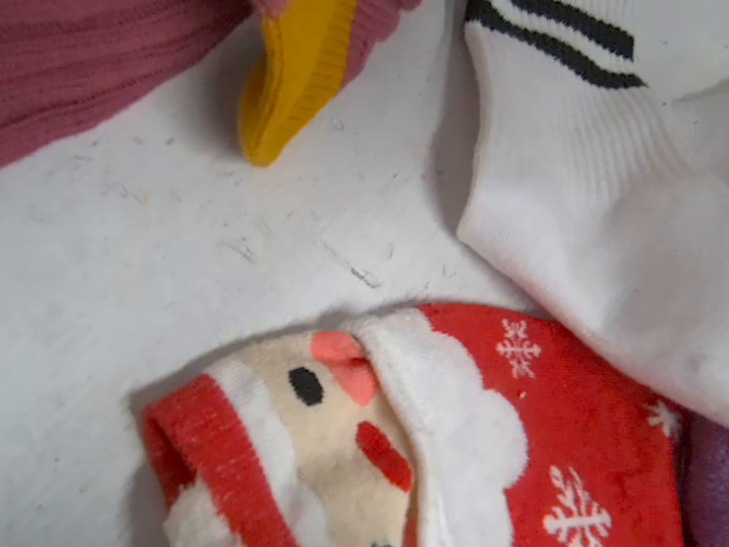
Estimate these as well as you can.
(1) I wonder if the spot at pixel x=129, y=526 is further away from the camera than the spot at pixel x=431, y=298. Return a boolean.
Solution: false
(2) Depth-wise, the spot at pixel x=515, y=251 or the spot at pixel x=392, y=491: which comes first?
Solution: spot at pixel x=392, y=491
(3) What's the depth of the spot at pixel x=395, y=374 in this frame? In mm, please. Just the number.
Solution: 129
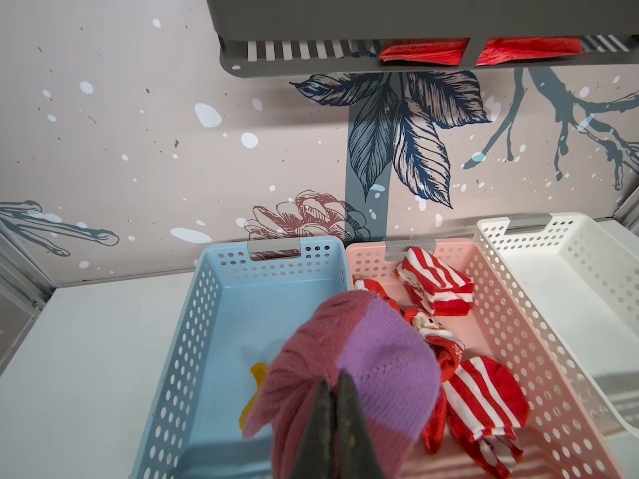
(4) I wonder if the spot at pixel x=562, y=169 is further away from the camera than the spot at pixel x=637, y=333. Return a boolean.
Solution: true
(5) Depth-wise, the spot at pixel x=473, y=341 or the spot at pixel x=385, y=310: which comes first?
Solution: spot at pixel x=385, y=310
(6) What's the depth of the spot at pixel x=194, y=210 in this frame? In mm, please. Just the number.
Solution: 460
